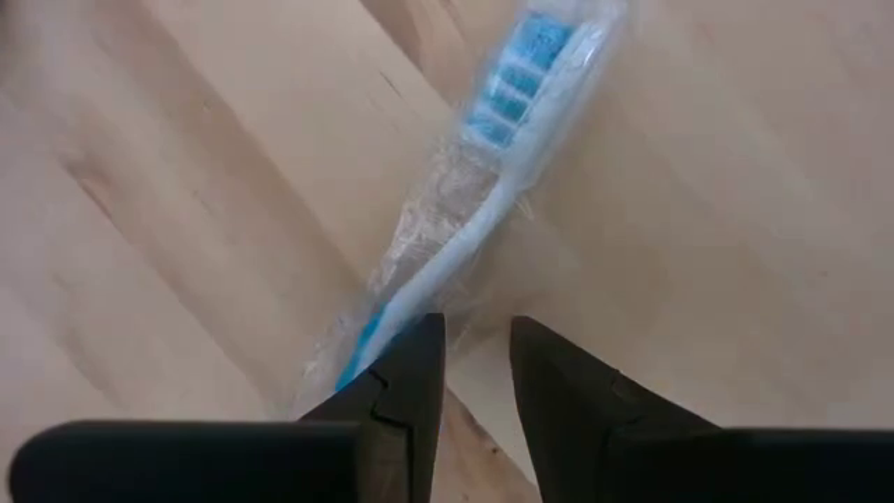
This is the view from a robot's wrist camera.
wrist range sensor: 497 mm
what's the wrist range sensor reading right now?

the wrist range sensor reads 497 mm.

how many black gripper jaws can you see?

there are two black gripper jaws.

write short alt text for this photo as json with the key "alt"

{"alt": "a white and blue toothbrush in a clear wrapper on a wooden surface, with black gripper jaws at the bottom"}

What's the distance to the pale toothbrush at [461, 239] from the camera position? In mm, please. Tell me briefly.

Depth: 103 millimetres.

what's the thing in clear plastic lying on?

it's lying on a light wooden surface.

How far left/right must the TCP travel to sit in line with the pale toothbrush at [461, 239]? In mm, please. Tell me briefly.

Something like 7 millimetres to the left.

